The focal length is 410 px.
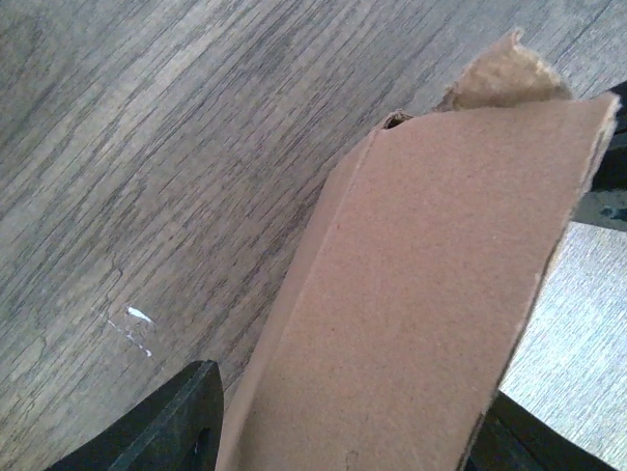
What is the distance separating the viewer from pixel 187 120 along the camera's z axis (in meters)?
0.177

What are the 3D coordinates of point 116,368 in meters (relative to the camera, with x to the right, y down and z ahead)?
(-0.087, 0.059, 0.181)

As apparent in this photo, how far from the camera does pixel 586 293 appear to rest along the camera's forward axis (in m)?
0.190

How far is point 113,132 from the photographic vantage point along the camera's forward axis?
17.6 centimetres

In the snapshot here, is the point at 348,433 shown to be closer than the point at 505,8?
Yes

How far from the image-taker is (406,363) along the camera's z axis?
63mm

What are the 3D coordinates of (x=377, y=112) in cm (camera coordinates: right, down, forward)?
(2.9, -5.5, 18.1)

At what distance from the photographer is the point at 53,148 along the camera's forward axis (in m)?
0.175

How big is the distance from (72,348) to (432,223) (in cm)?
17.6

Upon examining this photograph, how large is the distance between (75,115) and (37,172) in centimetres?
2.9

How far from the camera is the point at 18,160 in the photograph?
6.87 inches

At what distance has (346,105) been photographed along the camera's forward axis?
0.591ft

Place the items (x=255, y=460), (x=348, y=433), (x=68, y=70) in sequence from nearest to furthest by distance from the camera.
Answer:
(x=348, y=433) → (x=255, y=460) → (x=68, y=70)

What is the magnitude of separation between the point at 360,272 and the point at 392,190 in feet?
0.058

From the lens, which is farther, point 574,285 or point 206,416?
point 574,285

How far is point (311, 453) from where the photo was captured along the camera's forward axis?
2.93 inches

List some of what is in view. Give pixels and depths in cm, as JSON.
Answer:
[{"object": "cardboard panel", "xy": [433, 294], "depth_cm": 6.3}]

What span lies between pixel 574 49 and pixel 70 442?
0.291 meters
